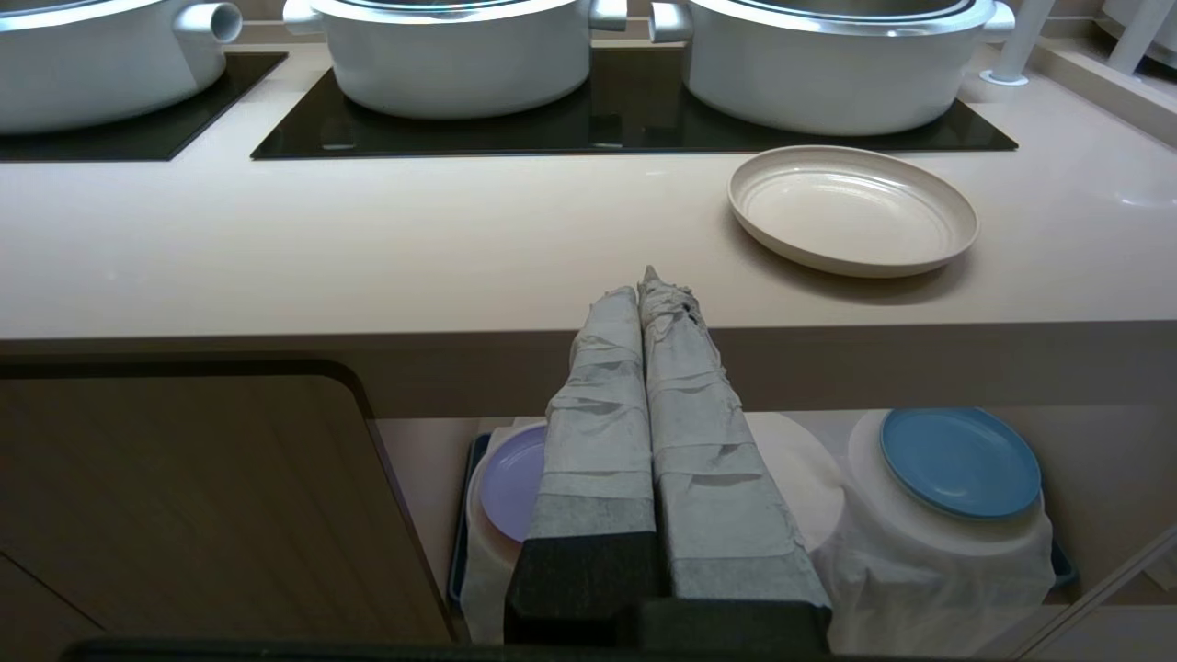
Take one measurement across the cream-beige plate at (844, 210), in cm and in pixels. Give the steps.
Real size ≈ 19.6 cm
Endpoints: (728, 189), (976, 235)
Apparent size = √((976 - 728)² + (235 - 189)²) = 252 px
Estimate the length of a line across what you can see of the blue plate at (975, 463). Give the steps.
Real size ≈ 18.6 cm
Endpoints: (888, 463), (1037, 463)
Apparent size = 1037 - 888 = 149 px
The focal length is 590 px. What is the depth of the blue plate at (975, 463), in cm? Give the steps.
Distance = focal length · real size / apparent size = 590 · 18.6 / 149 = 73.7 cm
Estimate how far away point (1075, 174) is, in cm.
56.8
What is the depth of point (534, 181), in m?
0.554
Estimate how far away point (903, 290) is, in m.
0.436
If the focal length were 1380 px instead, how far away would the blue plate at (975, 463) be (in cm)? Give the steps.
Distance = focal length · real size / apparent size = 1380 · 18.6 / 149 = 172.3 cm
